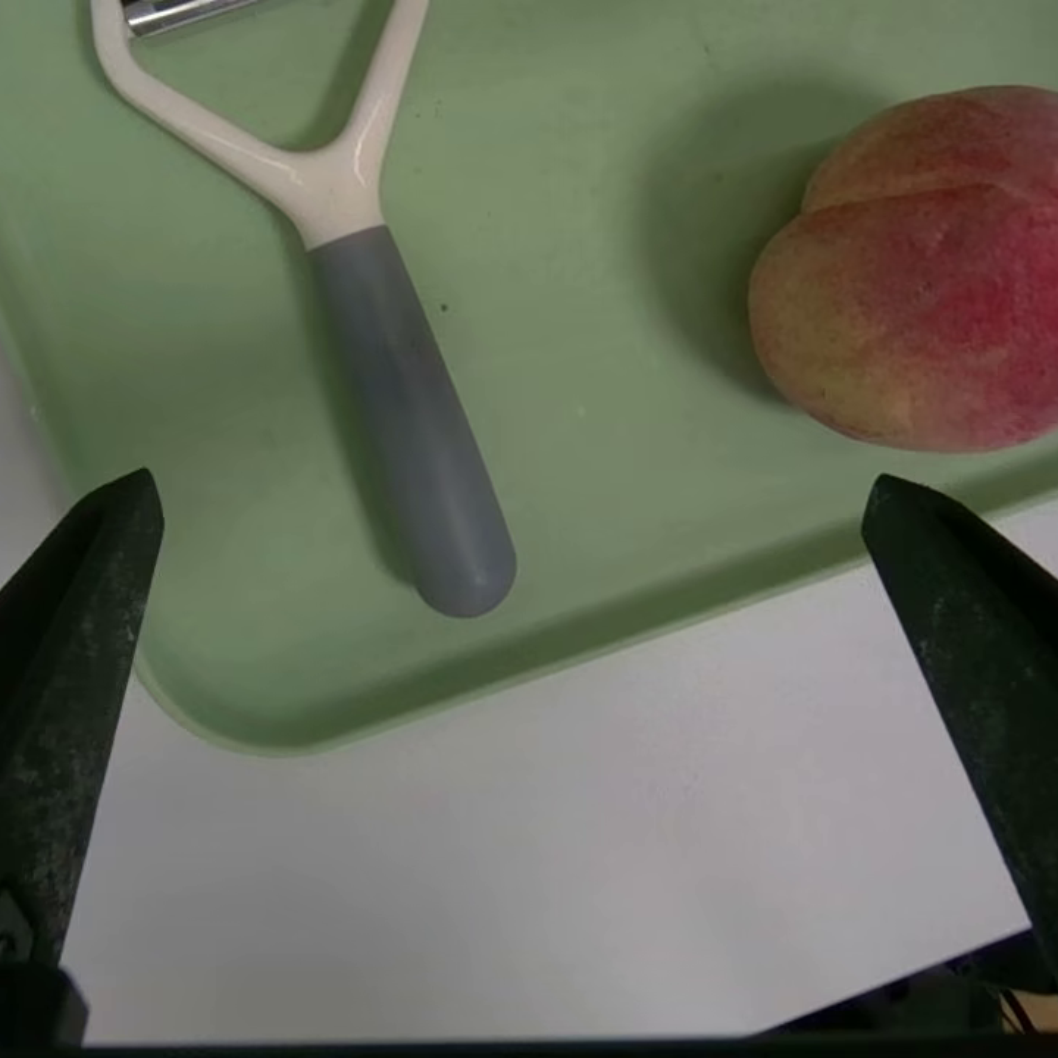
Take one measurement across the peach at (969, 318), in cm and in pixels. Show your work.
Physical size ≈ 6.6 cm
Endpoints: (969, 88), (969, 451)
Size in pixels = 451 - 88 = 363 px
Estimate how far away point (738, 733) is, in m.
0.25
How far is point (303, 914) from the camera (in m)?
0.24
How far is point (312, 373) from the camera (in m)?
0.21
